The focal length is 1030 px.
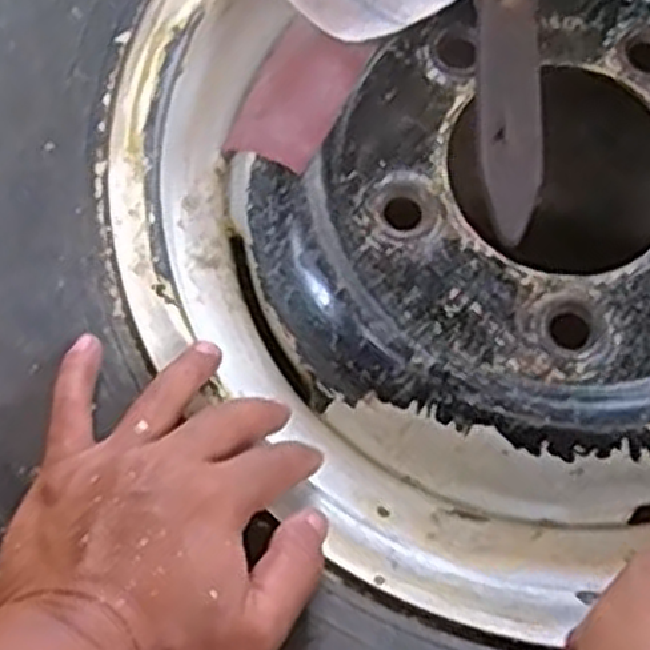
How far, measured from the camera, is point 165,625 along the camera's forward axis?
363mm

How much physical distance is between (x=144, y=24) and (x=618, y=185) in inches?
13.08

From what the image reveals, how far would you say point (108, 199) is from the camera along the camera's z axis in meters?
0.48

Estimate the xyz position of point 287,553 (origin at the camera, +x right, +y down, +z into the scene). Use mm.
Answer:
(-15, 87, 403)

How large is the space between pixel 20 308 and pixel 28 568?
4.49 inches

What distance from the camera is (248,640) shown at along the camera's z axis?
0.37 metres

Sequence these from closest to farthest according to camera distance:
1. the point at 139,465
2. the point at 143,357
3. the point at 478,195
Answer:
1. the point at 139,465
2. the point at 143,357
3. the point at 478,195

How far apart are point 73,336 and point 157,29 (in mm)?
171

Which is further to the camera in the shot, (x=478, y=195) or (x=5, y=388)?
(x=478, y=195)

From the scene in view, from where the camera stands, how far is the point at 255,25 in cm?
55.5

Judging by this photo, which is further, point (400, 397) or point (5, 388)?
point (400, 397)

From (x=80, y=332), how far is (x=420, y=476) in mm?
175

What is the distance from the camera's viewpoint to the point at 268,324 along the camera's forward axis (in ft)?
1.68

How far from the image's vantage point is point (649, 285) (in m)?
0.50

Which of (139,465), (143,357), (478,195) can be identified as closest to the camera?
(139,465)

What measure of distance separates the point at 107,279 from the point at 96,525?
128 millimetres

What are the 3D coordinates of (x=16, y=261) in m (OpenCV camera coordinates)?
(-0.136, -0.028, 0.447)

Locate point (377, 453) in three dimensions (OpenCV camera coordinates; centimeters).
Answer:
(2.5, 6.1, 50.4)

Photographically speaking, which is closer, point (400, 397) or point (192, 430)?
point (192, 430)

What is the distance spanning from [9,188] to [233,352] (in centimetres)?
13.3

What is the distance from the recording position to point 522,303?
1.628 ft

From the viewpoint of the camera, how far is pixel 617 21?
21.26 inches

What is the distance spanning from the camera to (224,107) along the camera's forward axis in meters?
0.55
